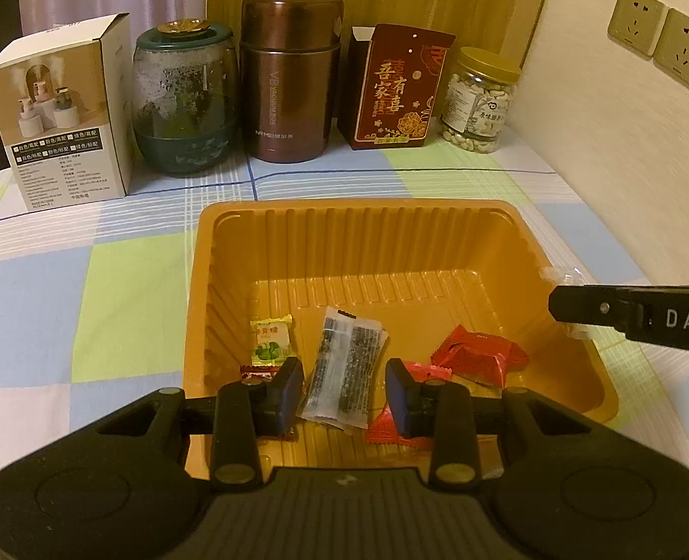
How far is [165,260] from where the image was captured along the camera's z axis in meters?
0.313

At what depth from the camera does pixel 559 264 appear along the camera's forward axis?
0.382 m

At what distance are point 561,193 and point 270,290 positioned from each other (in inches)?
17.53

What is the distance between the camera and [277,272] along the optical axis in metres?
0.312

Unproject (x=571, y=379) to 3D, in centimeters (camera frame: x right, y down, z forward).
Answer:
(16.8, 7.4, 23.6)

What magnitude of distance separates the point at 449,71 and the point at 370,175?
0.234m

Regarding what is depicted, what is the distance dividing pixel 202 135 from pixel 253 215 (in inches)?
6.09

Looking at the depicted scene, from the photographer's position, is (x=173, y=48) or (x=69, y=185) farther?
(x=69, y=185)

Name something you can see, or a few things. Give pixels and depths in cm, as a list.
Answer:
- dark packet (348, 367): 24.8 cm

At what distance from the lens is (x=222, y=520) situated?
0.157 ft

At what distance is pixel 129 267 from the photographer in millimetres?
302

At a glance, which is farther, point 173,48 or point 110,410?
point 173,48

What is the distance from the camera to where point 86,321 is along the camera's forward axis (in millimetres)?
258

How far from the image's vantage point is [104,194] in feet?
1.126

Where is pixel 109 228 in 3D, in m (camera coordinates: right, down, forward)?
(-0.238, -0.051, 0.326)

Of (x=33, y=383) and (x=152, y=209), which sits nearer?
(x=33, y=383)

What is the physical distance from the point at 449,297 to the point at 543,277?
3.47 inches

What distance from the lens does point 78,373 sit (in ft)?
0.751
